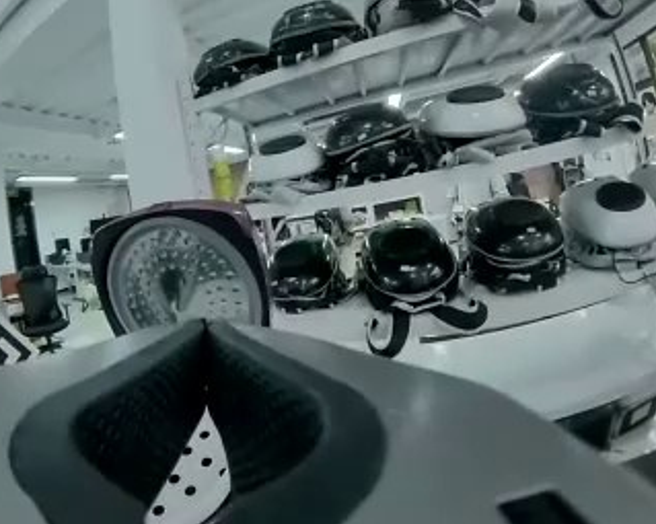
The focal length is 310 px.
[INFO] viewer distance to the spot at (x=114, y=153): 4.45 m.
[INFO] direct distance the spot at (x=202, y=284)–the spot at (x=23, y=317): 4.13 m.
[INFO] deeper of the spot at (x=151, y=181) and the spot at (x=118, y=276): The spot at (x=151, y=181).
[INFO] farther of the spot at (x=23, y=317) and the spot at (x=13, y=21): The spot at (x=23, y=317).
[INFO] the spot at (x=202, y=284) depth (from camera): 0.39 m.
[INFO] the spot at (x=91, y=64) z-depth: 1.70 m.
[INFO] estimated 3D distance, the spot at (x=118, y=276) to the spot at (x=114, y=153): 5.68 m.
